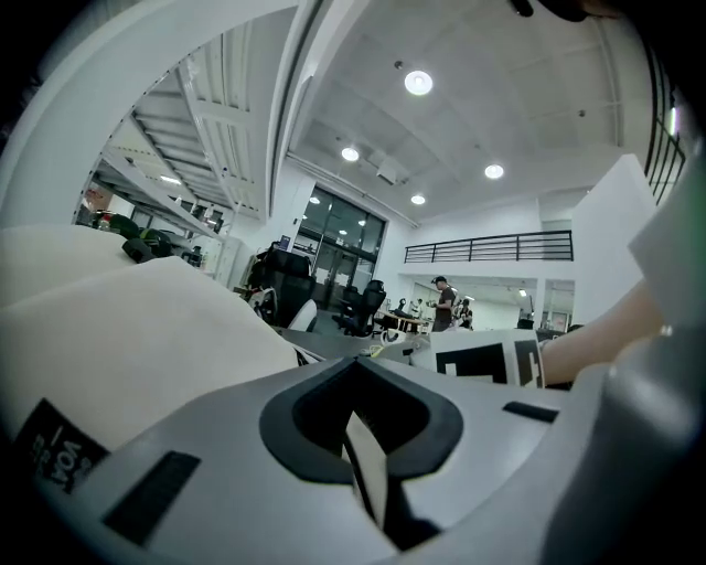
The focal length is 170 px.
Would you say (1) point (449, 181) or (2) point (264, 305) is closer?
(2) point (264, 305)

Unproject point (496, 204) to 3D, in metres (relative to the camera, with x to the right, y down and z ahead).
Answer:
(5.033, -2.565, 4.470)

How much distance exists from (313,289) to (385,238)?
20.035 feet

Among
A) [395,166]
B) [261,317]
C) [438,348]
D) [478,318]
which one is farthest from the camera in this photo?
[478,318]

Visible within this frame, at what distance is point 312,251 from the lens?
5908mm

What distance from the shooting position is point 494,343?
0.257ft

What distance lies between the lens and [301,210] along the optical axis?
5.382m

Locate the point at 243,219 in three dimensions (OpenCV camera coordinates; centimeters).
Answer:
(-348.8, -187.4, 458.0)

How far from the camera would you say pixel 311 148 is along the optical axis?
5.125m

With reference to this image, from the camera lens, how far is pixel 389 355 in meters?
0.182

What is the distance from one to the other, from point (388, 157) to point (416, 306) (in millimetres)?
5992

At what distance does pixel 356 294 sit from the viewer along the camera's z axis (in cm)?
471.6

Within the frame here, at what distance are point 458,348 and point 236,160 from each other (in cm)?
371.1

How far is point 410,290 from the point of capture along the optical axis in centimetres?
749.9

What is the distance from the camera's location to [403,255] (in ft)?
24.084

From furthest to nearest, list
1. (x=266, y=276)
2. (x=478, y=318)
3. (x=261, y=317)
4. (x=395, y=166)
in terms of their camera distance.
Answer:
(x=478, y=318) > (x=395, y=166) > (x=266, y=276) > (x=261, y=317)

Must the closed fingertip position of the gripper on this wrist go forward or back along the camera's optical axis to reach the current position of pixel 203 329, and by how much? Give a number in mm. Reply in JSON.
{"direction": "back", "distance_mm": 19}

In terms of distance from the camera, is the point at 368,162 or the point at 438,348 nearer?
the point at 438,348

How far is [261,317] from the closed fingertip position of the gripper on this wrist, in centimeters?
98.5

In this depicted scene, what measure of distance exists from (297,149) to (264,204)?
10.393ft

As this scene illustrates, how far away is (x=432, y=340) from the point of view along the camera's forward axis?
0.119 metres

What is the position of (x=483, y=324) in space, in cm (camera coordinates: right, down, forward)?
(571.1, 206.5, 604.9)

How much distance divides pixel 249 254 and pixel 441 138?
677.6 centimetres

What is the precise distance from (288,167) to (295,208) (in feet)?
5.202

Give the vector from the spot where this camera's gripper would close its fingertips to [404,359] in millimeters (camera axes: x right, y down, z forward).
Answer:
(48, 35, 56)

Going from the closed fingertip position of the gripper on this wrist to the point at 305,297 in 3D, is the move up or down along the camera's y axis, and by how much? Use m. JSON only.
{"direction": "down", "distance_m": 0.105}

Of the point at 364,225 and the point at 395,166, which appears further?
the point at 364,225
